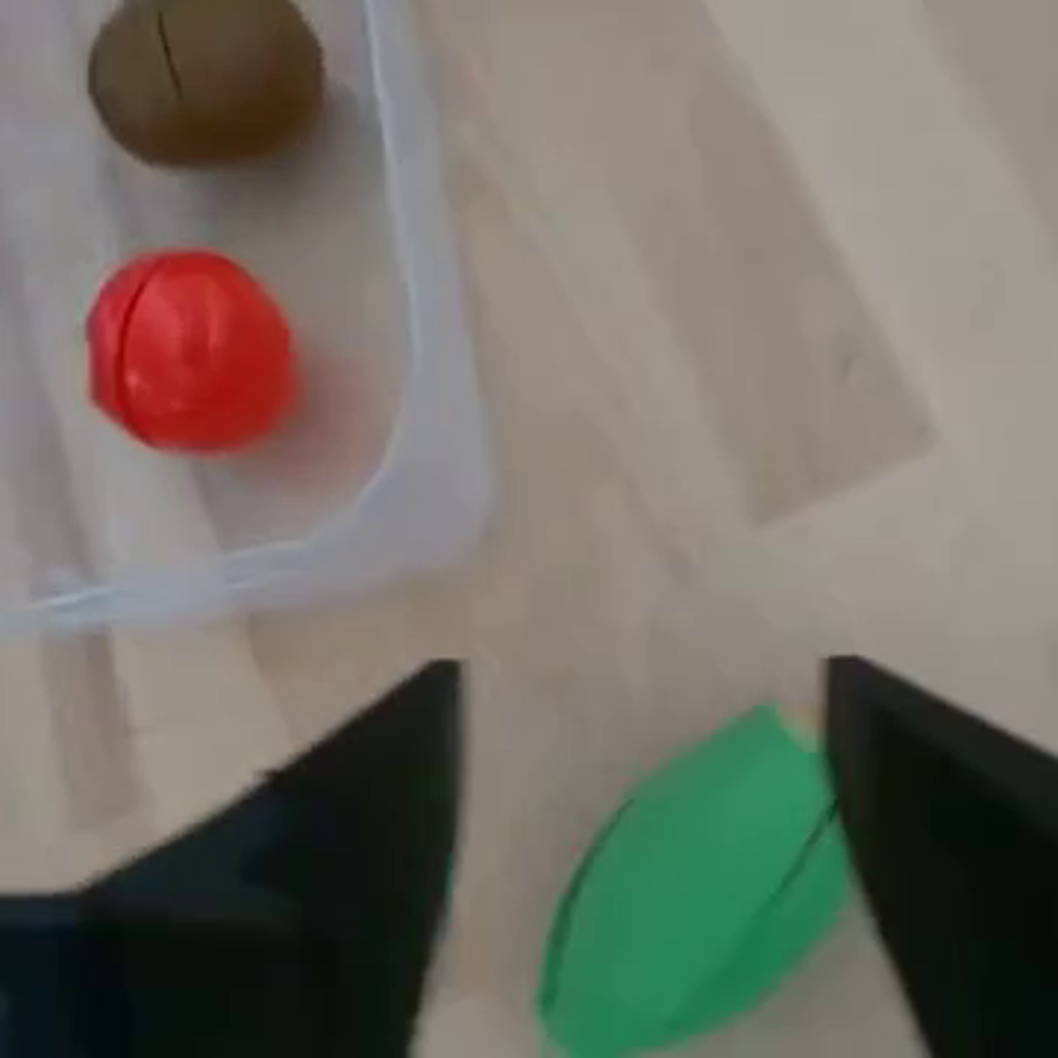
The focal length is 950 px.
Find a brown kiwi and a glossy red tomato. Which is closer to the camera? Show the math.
Brown kiwi: pixel (204, 63), depth ≈ 25.5 cm
Glossy red tomato: pixel (189, 336), depth ≈ 23.0 cm
Depths: 23.0 < 25.5
Closer: glossy red tomato
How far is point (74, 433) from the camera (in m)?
0.295
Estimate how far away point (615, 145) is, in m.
0.266
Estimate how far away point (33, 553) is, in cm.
29.0
